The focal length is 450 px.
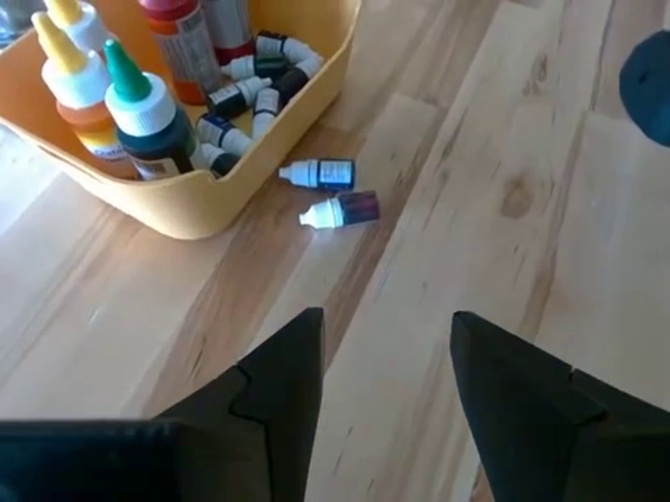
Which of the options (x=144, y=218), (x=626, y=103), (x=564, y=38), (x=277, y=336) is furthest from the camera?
(x=564, y=38)

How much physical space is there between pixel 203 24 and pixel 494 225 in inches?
9.04

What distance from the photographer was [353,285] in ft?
0.895

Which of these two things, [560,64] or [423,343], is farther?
[560,64]

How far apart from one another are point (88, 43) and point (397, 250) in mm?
203

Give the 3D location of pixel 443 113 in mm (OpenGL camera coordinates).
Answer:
(81, 103, -337)

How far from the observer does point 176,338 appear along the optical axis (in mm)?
260

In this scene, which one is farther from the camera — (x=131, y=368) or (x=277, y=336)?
(x=131, y=368)

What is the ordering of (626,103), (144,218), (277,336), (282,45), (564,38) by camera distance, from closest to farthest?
(277,336)
(626,103)
(144,218)
(282,45)
(564,38)

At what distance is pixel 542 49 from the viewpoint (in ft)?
1.213

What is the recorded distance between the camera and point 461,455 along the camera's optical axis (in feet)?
0.742

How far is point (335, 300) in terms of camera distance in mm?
269

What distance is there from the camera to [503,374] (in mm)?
78

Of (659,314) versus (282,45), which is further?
(282,45)

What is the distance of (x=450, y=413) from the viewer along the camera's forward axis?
9.30 inches

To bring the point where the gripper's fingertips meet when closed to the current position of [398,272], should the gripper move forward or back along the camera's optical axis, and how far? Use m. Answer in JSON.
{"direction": "forward", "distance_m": 0.167}

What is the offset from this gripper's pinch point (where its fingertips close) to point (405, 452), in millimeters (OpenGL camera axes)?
(21, -83, -119)

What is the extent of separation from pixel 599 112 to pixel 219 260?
0.300m

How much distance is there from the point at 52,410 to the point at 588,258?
321 millimetres

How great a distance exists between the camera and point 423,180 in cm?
30.8

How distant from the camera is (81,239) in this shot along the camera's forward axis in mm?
293

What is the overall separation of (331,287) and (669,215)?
0.231 m

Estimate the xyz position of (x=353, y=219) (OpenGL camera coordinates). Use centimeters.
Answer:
(1.2, 2.0, -28.8)

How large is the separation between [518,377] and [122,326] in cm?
24.6

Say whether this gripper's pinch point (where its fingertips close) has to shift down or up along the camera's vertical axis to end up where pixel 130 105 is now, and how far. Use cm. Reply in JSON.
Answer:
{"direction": "up", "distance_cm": 8.6}

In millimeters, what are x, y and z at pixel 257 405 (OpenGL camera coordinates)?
(-11, -21, -62)

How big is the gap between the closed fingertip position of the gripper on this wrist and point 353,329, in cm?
15.3
